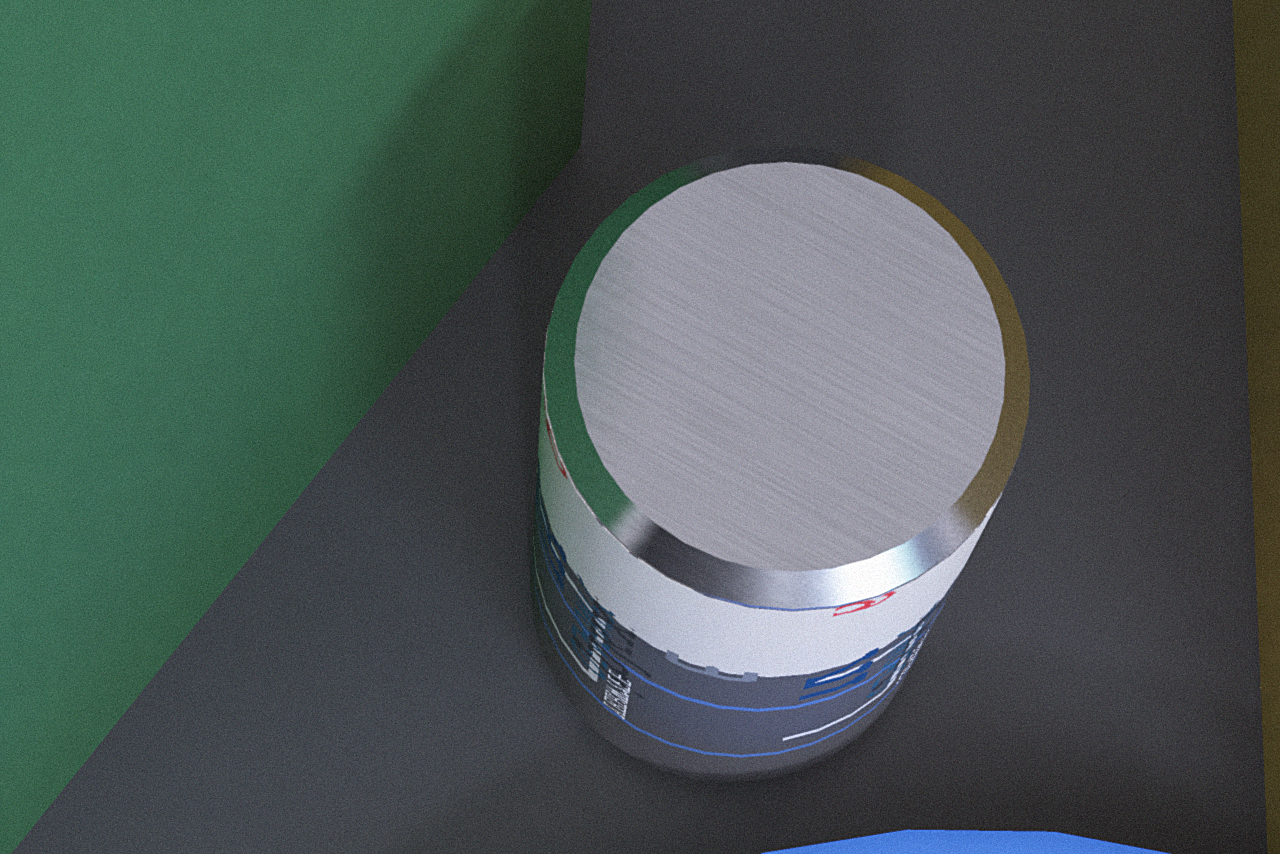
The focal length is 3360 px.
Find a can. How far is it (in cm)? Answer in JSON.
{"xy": [765, 455], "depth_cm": 44.6}
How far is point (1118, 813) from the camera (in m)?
0.56
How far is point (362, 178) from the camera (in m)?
0.48
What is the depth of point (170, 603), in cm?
53.7
